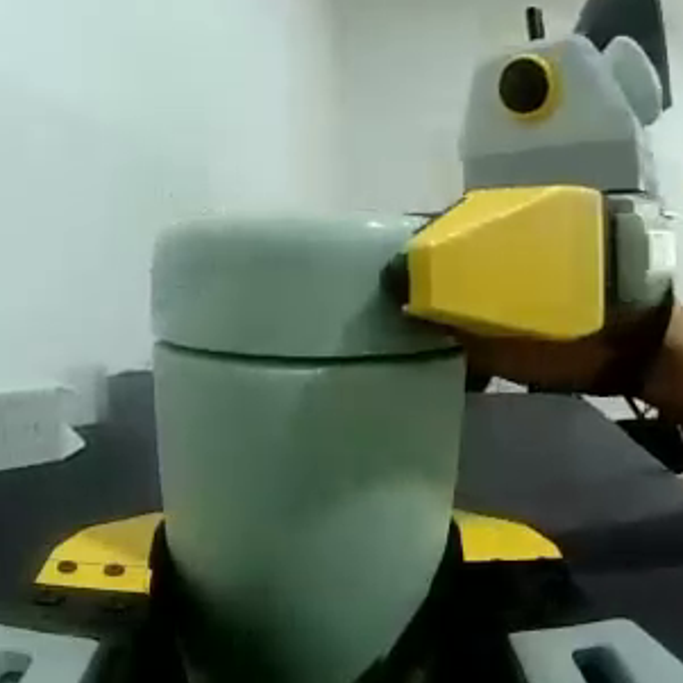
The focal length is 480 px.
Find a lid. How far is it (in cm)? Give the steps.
Pixel: (243, 284)
Opposite edges: (302, 216), (302, 357)
Apparent span = 357 - 216 = 141 px
True span: about 2.0 cm
Depth = focal length * true span / apparent span = 480 * 2.0 / 141 = 6.8 cm
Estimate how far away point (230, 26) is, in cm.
105.1
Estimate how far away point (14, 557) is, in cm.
20.8
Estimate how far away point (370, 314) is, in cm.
6.9
